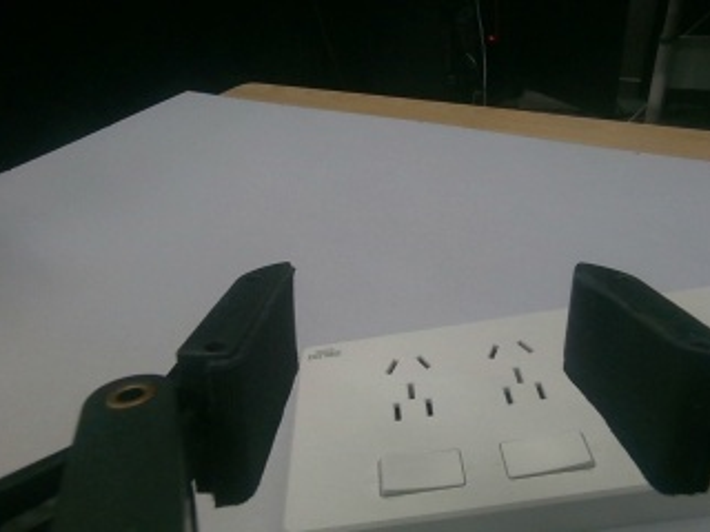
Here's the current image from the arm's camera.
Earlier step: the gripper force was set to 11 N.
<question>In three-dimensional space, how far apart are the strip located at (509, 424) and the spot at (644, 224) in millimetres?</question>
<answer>187 mm</answer>
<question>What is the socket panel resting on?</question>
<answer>It is on a pale, flat tabletop or sheet.</answer>
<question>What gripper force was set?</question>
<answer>11 N</answer>
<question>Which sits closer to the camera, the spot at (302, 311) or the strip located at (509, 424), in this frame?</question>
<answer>the strip located at (509, 424)</answer>
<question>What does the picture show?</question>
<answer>Two dark gripper fingers are positioned over a white panel with power sockets and rocker switches, which lies on a pale surface.</answer>
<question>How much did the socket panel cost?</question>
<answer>I can't tell its price from the photo.</answer>
